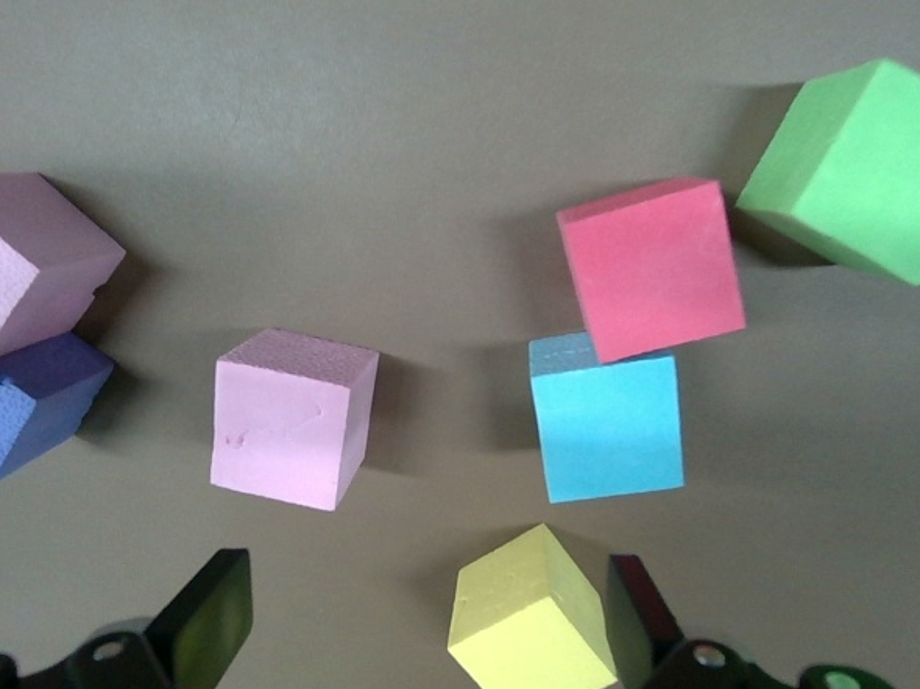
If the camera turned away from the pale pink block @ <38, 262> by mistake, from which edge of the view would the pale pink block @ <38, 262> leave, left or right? left
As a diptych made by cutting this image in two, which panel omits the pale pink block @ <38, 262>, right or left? right
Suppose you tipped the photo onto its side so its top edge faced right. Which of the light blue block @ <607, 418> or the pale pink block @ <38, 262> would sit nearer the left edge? the light blue block
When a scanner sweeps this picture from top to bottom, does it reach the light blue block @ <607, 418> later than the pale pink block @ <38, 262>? yes
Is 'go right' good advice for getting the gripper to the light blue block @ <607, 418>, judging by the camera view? yes
